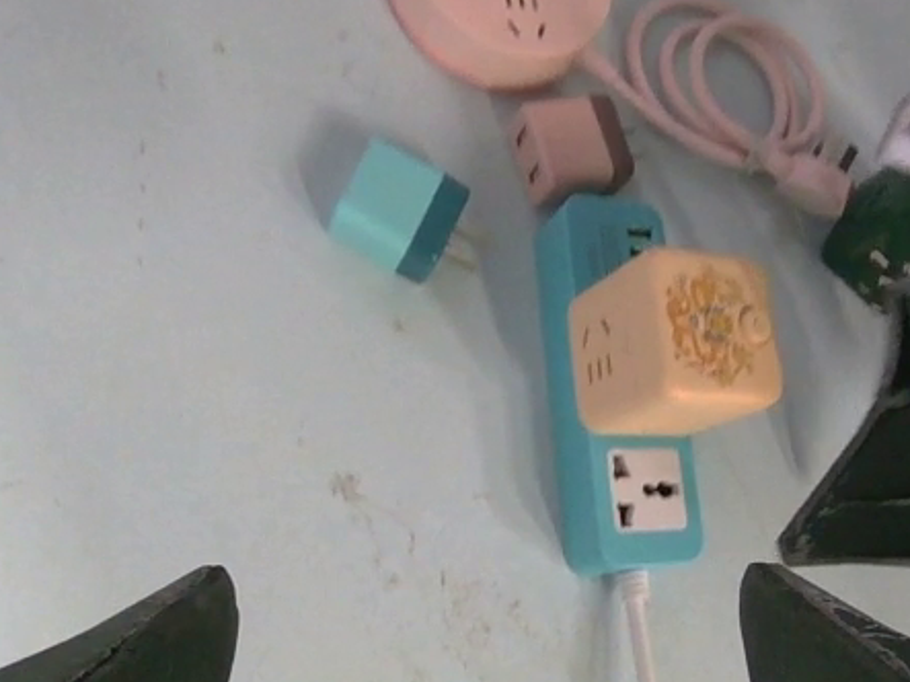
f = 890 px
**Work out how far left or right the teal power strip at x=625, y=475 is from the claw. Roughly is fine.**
Right 53 mm

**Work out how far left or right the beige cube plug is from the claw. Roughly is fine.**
Right 63 mm

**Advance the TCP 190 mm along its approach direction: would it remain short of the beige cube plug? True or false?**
False

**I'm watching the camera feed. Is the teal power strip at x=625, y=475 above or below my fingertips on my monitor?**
Above

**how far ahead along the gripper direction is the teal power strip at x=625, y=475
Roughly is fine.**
146 mm

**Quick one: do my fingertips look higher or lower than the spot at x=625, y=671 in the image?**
Higher

